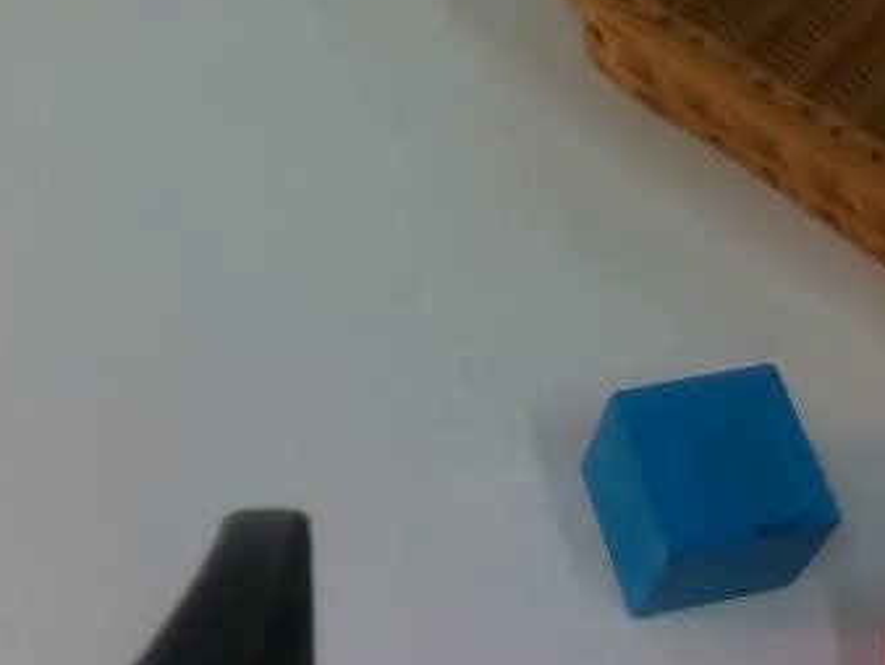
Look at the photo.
the blue cube depth:
43.3 centimetres
the blue cube width (real):
6.3 centimetres
